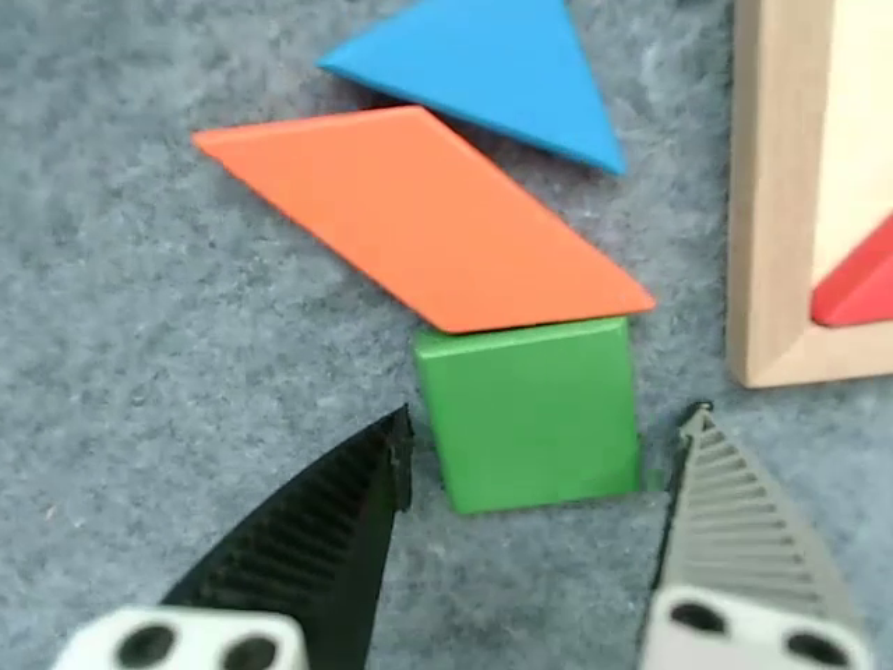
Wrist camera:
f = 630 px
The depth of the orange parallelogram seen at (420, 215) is 0.095 meters.
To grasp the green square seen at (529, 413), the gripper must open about 0.034 meters.
